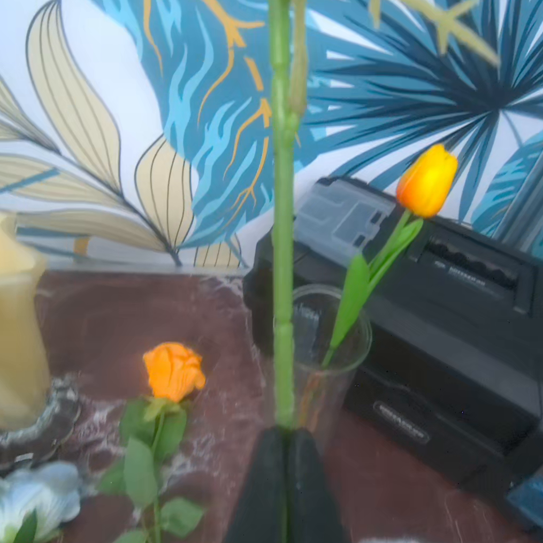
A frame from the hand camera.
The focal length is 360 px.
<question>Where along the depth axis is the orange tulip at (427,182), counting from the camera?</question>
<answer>around 23.7 cm</answer>
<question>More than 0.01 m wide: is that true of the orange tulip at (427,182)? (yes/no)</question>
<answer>yes</answer>
